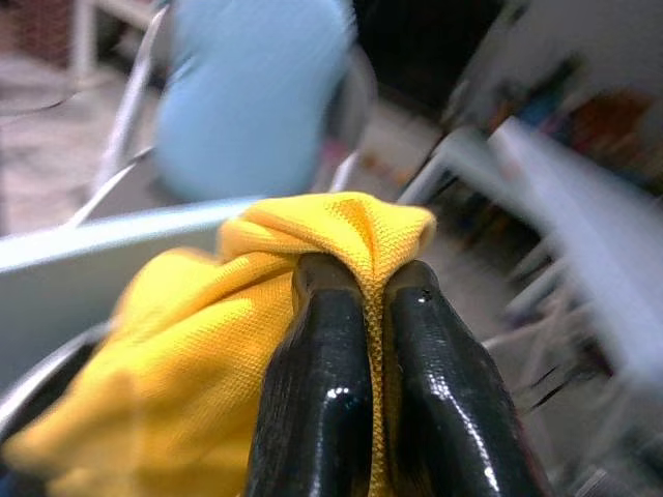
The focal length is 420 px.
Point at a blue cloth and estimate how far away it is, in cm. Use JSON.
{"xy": [261, 64], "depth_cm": 72.6}
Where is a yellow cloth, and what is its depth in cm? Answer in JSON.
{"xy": [155, 419], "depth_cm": 10.6}
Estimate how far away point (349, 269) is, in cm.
8.1
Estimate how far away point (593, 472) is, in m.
0.883
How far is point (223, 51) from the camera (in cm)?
71.2
